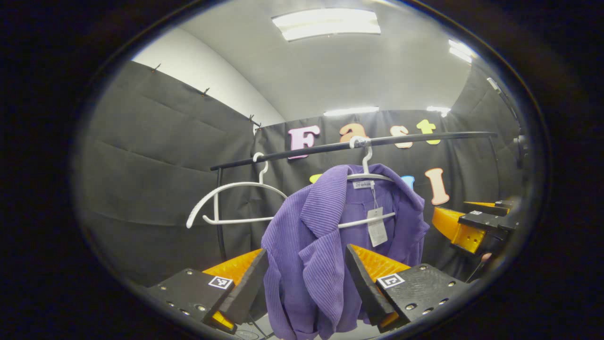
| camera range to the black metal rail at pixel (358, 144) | 12 in. |
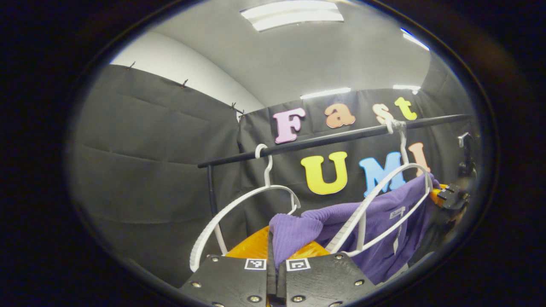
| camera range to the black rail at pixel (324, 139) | 9 in. |
